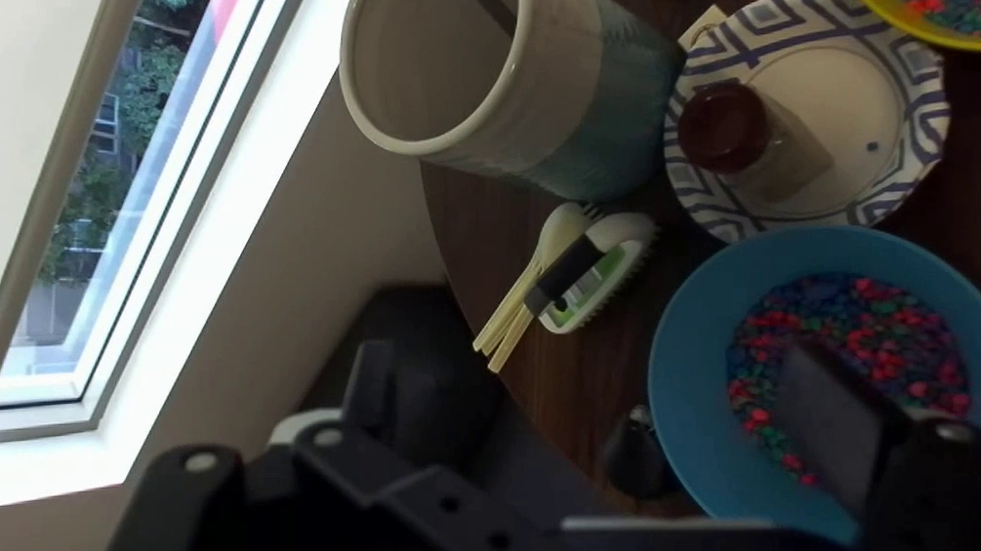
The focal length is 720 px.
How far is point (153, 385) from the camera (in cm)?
129.5
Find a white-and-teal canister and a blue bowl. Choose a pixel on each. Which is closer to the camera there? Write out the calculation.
White-and-teal canister: at (550, 78), depth ≈ 35.5 cm
Blue bowl: at (696, 371), depth ≈ 42.9 cm
Comparison: 35.5 < 42.9
Closer to the camera: white-and-teal canister
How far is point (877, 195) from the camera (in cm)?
38.4
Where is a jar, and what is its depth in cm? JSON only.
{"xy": [724, 128], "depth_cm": 35.0}
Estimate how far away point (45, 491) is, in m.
1.206
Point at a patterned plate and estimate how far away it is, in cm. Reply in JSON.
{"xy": [926, 112], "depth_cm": 36.2}
